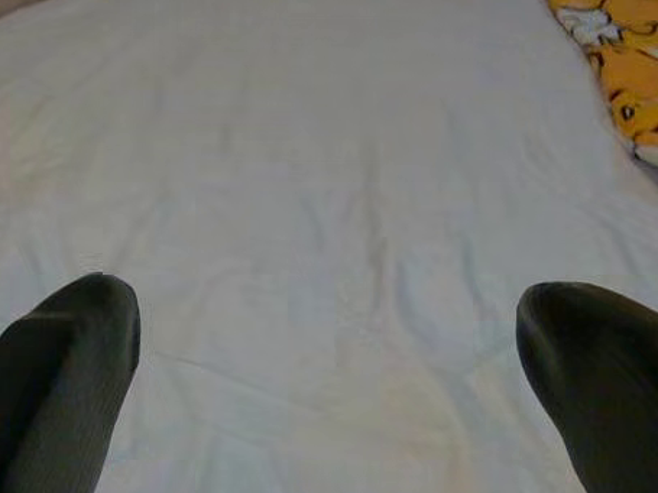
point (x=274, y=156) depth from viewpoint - 0.509 metres
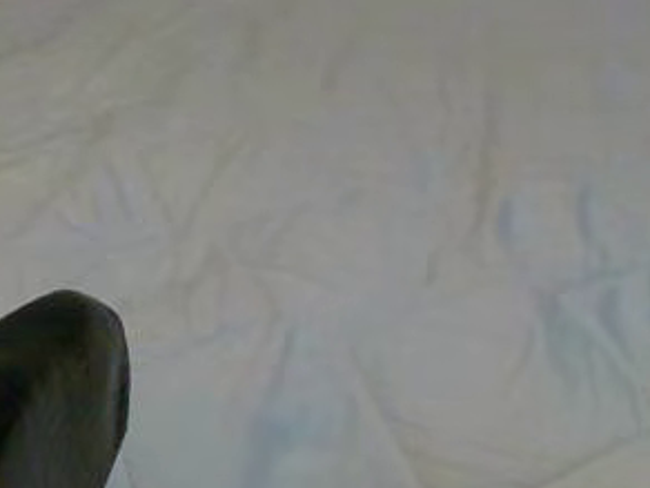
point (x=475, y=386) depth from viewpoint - 0.402 metres
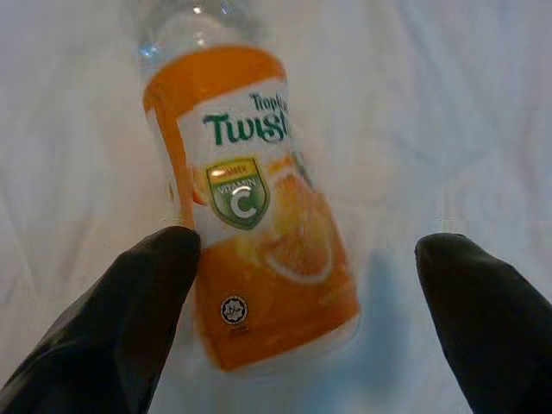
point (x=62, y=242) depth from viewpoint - 0.152 metres
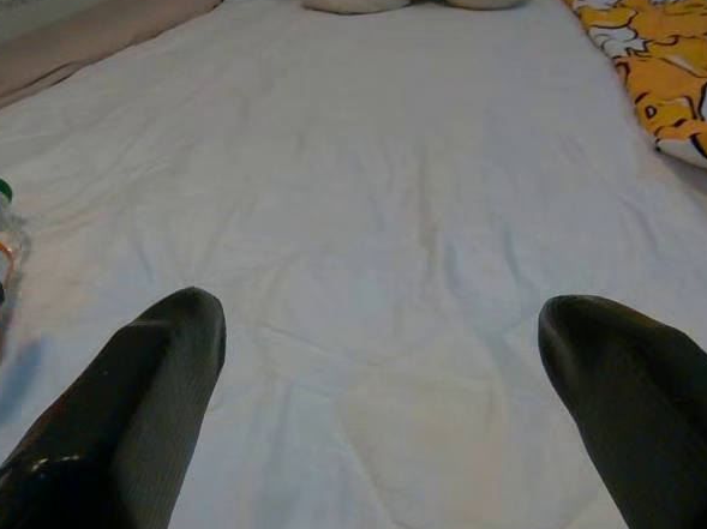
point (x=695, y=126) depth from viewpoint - 0.444 metres
